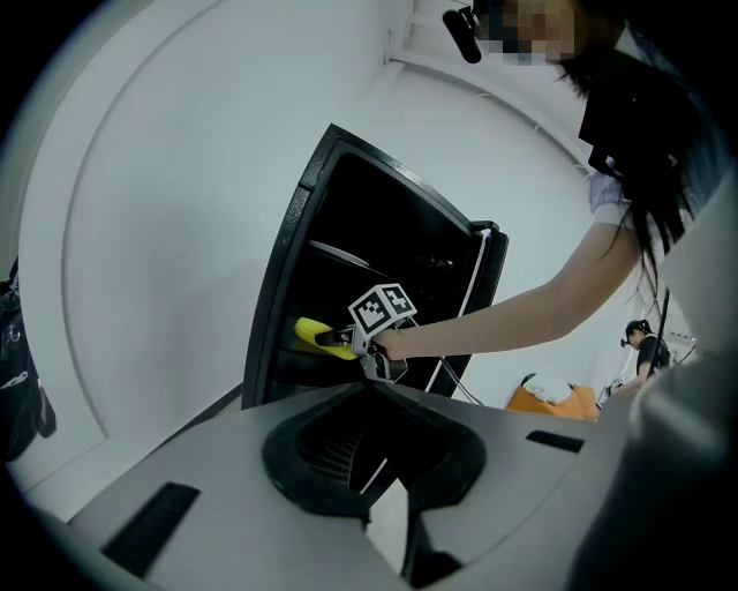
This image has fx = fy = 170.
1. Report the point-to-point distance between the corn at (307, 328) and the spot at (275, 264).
206 mm
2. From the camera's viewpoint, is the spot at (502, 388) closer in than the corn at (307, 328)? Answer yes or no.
No
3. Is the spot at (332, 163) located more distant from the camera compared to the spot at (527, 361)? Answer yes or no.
No
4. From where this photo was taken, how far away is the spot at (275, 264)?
202 mm
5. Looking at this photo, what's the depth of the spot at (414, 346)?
268 mm
